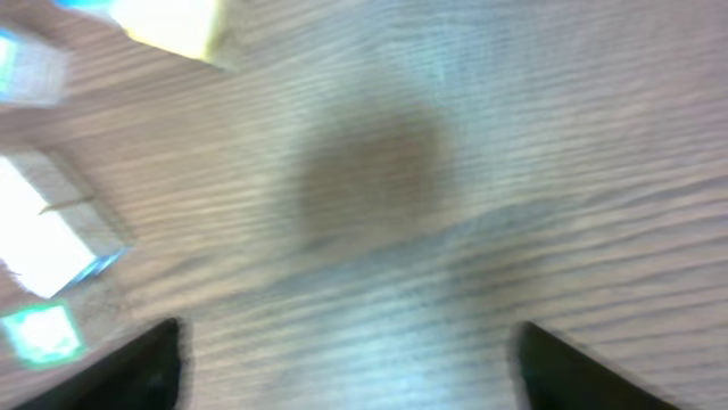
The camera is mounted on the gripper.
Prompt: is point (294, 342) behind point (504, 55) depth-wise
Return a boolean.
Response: True

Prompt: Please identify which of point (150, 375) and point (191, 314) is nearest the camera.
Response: Point (150, 375).

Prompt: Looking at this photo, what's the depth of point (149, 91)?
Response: About 7.1 inches.

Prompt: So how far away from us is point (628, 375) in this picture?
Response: About 7.1 inches.

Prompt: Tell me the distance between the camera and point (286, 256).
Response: About 7.5 inches.

